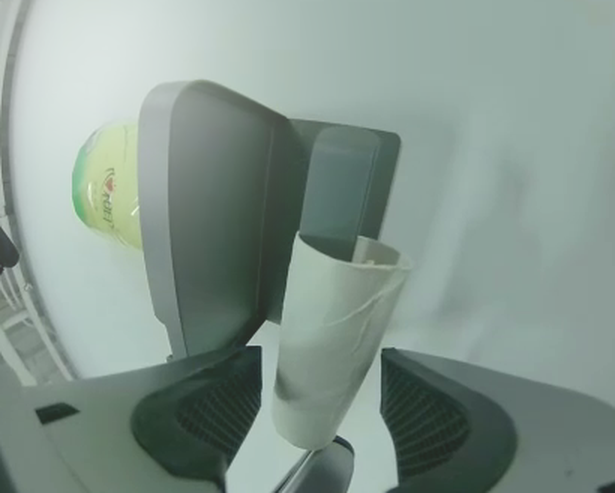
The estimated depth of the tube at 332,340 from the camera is 7.2 cm.
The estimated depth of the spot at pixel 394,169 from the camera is 13.0 cm.
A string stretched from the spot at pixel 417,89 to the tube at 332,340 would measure 14.6 cm.
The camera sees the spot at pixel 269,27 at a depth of 12.5 cm.
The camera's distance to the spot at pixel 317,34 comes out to 11.8 cm.
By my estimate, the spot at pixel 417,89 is 11.1 cm from the camera.
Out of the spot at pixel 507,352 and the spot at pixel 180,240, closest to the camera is the spot at pixel 180,240.
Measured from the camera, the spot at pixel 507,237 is 11.7 cm away.
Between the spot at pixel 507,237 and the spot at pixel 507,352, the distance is 10.2 cm.
